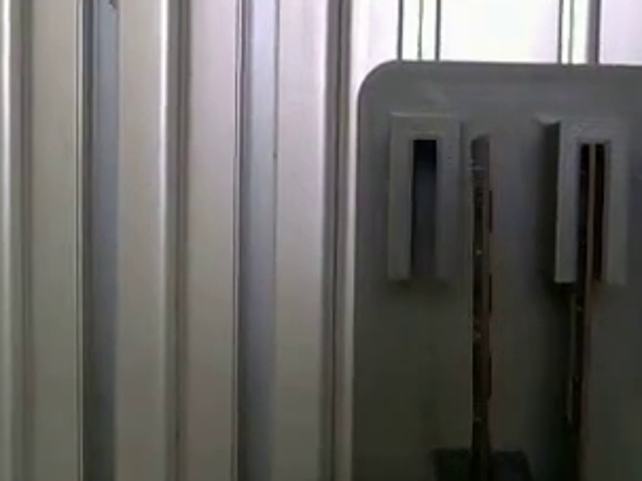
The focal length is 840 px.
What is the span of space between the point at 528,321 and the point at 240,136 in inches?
3.29

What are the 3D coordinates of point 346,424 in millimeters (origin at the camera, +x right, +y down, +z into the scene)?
(7, 46, 212)

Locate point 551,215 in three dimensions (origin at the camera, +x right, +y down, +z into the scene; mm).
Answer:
(54, -6, 192)

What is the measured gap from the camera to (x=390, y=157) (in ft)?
0.595

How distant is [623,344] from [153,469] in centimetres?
12.2

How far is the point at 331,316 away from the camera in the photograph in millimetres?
211

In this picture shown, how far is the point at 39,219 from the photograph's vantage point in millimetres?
218

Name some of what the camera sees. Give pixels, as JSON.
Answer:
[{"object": "ram", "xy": [482, 295]}]

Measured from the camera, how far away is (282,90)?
20.7 cm

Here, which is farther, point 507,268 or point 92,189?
point 92,189

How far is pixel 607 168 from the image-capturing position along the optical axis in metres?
0.171

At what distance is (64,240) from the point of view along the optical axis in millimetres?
218

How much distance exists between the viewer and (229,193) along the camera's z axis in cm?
21.2

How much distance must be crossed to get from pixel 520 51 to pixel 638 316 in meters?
0.070

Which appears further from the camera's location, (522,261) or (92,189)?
(92,189)

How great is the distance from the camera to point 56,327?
220 millimetres
